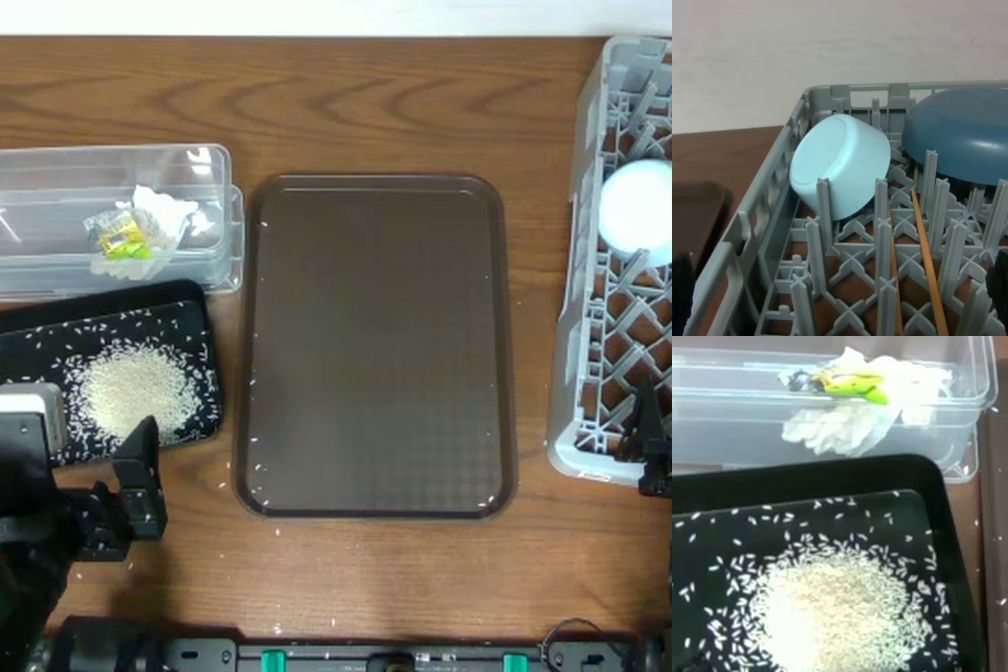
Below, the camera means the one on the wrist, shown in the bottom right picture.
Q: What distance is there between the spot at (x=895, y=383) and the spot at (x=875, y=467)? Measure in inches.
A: ~3 in
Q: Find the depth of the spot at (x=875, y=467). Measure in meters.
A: ~0.42 m
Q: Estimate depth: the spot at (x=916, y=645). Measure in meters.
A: ~0.38 m
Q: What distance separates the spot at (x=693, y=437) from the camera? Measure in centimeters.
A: ~42 cm
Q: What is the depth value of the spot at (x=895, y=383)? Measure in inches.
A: ~18 in
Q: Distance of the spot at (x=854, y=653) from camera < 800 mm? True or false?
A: true
